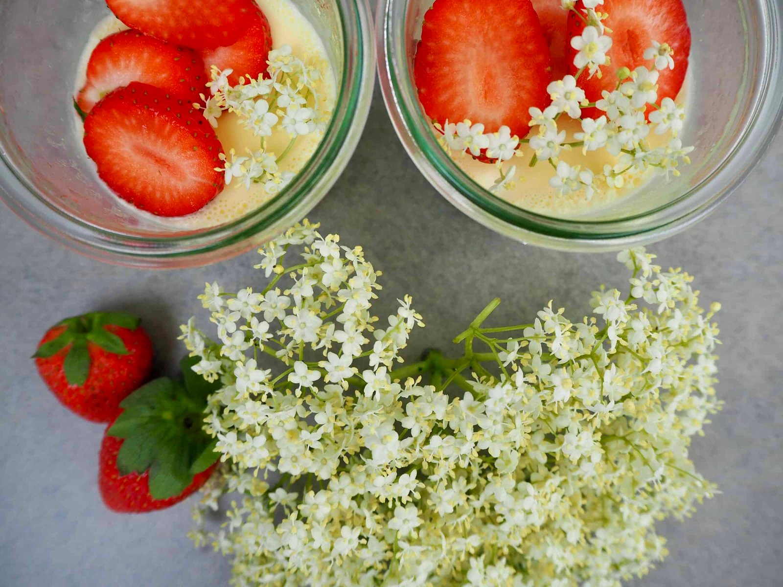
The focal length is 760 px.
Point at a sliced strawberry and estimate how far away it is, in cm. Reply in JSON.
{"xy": [153, 150], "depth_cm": 16.1}
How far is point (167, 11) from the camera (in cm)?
16.0
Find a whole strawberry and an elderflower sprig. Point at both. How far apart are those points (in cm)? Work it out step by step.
Whole strawberry: pixel (157, 446), depth: about 18.3 cm
Elderflower sprig: pixel (266, 114), depth: about 15.1 cm
Offset across the image: about 7.9 cm
Depth offset = 18.3 - 15.1 = 3.2 cm
Total distance = sqrt(offset across the image^2 + depth offset^2) = sqrt(7.9^2 + 3.2^2) = 8.5 cm
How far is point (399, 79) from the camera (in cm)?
14.7
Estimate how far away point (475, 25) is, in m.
0.15
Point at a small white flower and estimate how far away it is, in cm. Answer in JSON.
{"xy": [590, 49], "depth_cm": 13.7}
